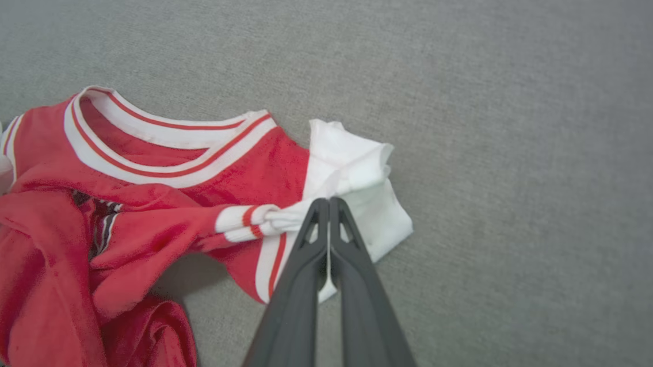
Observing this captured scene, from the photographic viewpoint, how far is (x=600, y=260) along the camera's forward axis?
0.474ft

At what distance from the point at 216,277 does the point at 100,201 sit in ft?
0.288

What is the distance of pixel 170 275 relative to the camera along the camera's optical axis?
0.178 meters

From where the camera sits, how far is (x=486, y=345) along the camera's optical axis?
5.51 inches

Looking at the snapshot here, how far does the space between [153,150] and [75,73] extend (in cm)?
13.7

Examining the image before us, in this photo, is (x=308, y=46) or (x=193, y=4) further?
(x=193, y=4)

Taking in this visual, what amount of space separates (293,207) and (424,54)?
0.485ft

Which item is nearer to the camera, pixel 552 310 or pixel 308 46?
pixel 552 310

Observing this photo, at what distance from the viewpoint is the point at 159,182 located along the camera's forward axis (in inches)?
6.83

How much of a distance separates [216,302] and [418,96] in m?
0.185

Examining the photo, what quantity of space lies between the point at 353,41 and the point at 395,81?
0.161ft

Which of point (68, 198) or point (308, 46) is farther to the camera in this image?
point (308, 46)

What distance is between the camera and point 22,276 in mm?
145

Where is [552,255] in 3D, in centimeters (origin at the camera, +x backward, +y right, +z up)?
(-14.8, 12.2, -3.9)

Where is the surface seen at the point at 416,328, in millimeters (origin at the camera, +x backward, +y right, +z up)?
(-147, 48, -77)

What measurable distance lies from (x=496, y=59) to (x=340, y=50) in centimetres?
11.0

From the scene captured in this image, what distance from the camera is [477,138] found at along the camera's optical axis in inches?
6.85

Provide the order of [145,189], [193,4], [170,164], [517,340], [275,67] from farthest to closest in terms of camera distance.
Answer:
[193,4] → [275,67] → [170,164] → [145,189] → [517,340]

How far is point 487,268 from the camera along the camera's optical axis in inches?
5.90

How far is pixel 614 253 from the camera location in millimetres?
144

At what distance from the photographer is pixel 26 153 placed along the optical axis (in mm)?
197

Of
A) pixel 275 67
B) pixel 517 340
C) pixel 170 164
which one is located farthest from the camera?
pixel 275 67

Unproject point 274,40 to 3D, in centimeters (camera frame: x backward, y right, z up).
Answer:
(-22.4, -4.2, 11.4)
